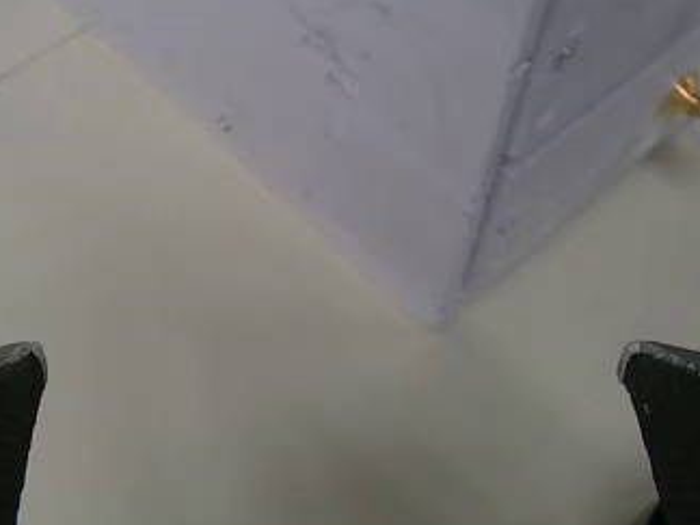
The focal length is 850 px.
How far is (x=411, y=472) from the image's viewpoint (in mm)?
209

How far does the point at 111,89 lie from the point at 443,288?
0.14m

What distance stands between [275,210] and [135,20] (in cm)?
7.4

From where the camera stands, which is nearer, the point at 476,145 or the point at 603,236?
the point at 476,145

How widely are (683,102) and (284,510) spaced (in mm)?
153

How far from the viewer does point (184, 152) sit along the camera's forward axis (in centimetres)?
26.6

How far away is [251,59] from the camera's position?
22.2 cm

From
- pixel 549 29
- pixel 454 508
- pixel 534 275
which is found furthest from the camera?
pixel 534 275

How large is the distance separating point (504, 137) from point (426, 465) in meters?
0.08

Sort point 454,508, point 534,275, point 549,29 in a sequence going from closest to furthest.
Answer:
point 549,29 → point 454,508 → point 534,275

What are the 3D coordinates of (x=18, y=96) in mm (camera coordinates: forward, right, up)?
(275, -110, 55)

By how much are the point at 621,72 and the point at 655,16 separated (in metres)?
0.01

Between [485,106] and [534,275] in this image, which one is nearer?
[485,106]

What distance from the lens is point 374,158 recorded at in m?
0.20

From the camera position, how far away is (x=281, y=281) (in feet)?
0.79

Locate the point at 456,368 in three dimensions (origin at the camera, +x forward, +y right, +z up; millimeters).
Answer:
(227, 27, -28)

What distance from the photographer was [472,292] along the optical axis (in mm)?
234

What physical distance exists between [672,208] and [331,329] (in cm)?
10.9

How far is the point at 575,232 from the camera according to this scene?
0.26 m

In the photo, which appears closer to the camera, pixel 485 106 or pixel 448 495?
pixel 485 106

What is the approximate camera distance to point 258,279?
240 millimetres

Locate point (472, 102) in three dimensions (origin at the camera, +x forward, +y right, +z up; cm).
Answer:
(16.8, 2.3, 3.0)

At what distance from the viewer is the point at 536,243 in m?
0.25
